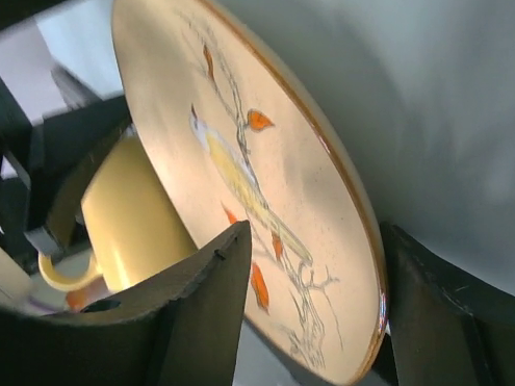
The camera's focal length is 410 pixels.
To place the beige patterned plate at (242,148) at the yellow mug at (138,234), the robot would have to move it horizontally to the left in the image.
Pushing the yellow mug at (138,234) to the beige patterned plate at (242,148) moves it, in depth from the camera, closer
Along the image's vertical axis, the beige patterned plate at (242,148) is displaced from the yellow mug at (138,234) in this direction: up.
